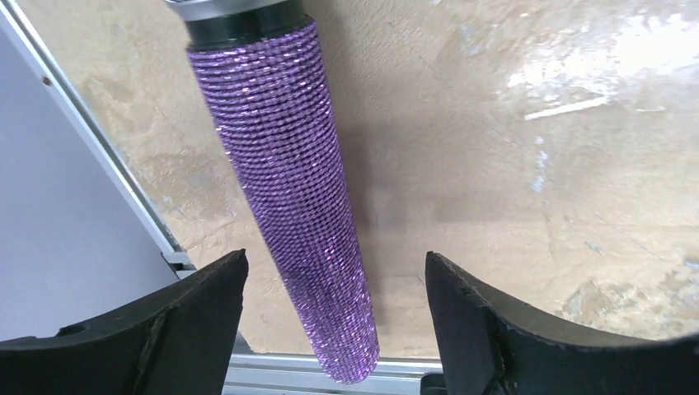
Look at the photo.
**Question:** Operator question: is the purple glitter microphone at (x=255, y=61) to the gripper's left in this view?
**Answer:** yes

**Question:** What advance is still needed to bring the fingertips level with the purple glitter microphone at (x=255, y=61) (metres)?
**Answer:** 0.012 m

